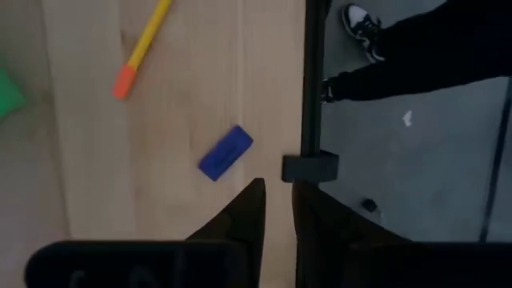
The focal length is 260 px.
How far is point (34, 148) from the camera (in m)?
0.18
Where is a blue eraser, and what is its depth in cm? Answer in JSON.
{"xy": [226, 152], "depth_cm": 22.5}
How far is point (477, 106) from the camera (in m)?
1.48
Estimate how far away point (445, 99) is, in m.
1.40
